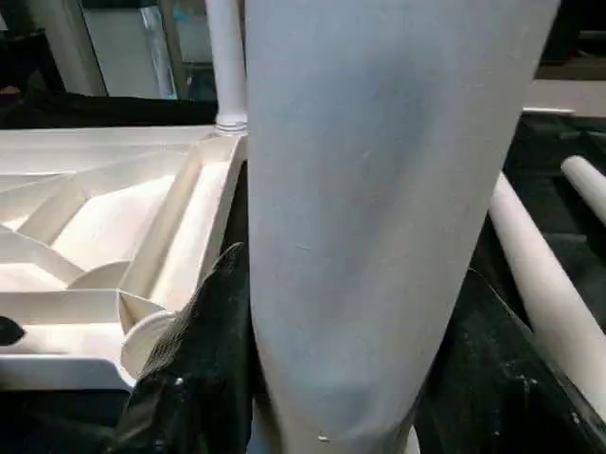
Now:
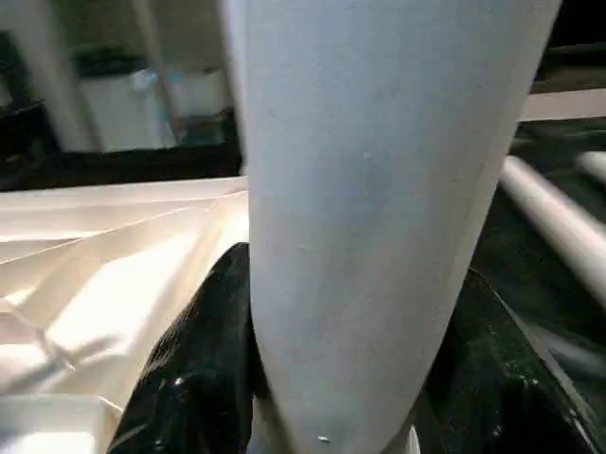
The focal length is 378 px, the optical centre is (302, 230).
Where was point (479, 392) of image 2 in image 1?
on the gripper
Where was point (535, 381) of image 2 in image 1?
on the gripper
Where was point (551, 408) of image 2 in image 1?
on the gripper
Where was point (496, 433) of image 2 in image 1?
on the gripper
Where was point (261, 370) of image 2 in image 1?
on the gripper
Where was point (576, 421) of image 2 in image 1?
on the gripper
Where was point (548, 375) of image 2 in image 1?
on the gripper
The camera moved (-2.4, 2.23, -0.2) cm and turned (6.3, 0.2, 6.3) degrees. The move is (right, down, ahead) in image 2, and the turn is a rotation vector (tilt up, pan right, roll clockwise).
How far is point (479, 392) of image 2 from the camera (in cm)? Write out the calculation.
Same point in image 1: it moves with the camera, so can't triangulate
Depth ≈ 6.1 cm
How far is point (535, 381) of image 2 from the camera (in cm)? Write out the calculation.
Same point in image 1: it moves with the camera, so can't triangulate
Depth ≈ 5.4 cm
